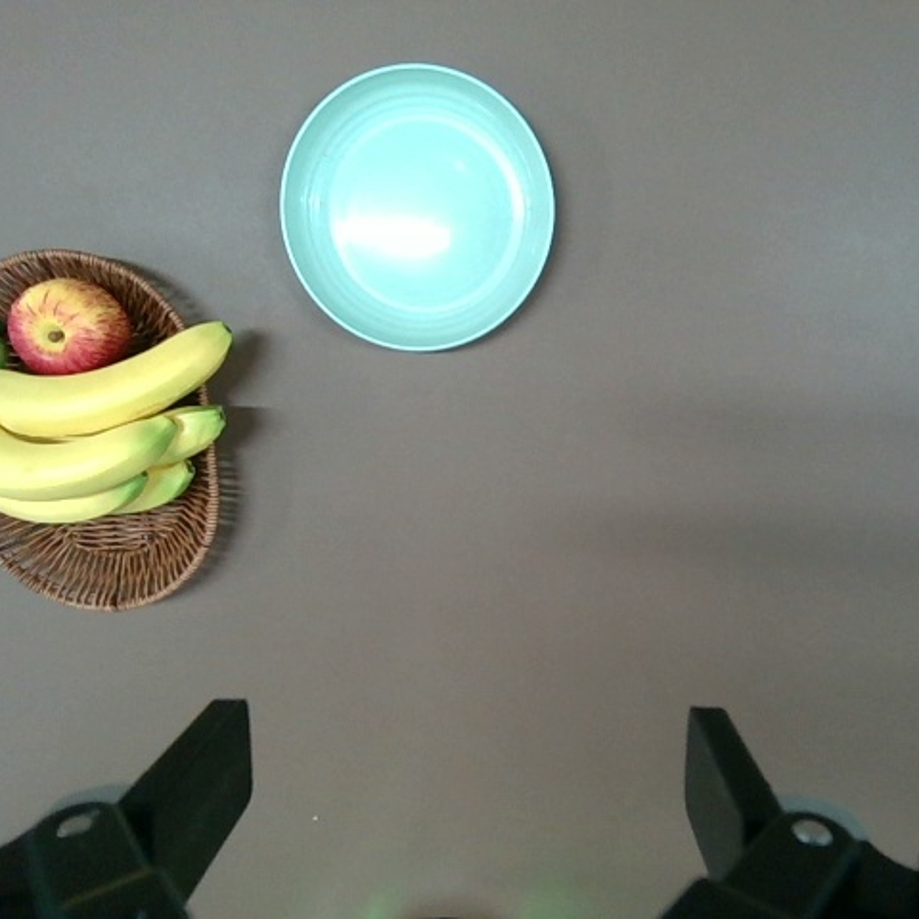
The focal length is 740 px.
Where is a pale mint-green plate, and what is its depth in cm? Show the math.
Position in the image: (416, 207)
Edge pixels: (418, 64), (418, 351)
Apparent size = 351 − 64 = 287 px
Real size ≈ 19.8 cm
Distance from the camera = focal length × real size / apparent size = 740 × 19.8 / 287 = 51.1 cm
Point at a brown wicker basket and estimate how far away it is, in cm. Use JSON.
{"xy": [89, 556], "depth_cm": 60.2}
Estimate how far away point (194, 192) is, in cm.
55.4
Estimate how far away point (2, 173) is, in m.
0.553
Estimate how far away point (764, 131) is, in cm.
53.9
